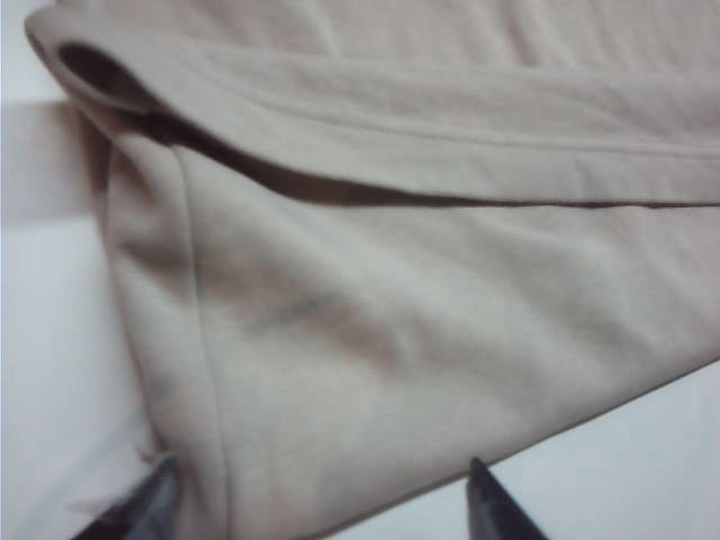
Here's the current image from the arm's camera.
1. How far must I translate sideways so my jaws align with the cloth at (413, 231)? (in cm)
2.2 right
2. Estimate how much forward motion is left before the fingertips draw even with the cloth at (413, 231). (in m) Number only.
0.074
